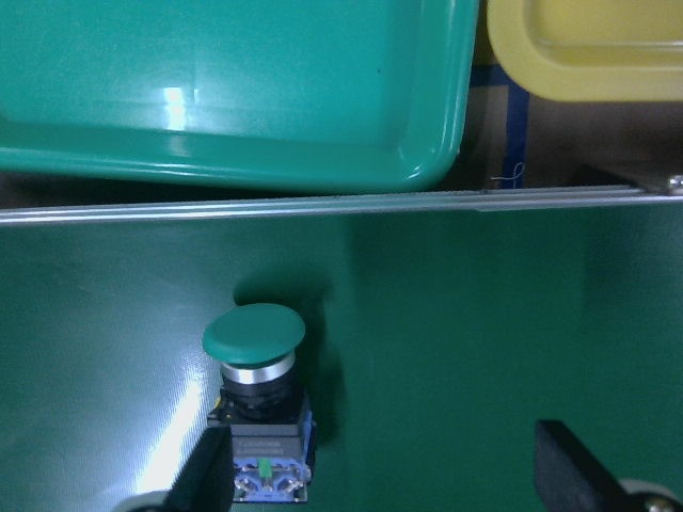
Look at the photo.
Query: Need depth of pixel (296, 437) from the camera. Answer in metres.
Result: 0.183m
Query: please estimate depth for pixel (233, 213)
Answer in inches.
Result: 7.5in
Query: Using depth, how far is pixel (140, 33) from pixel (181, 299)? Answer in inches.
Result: 5.1in
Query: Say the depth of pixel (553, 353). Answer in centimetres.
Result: 19.9cm
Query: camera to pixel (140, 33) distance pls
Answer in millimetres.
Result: 232mm
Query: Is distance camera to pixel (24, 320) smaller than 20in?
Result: Yes
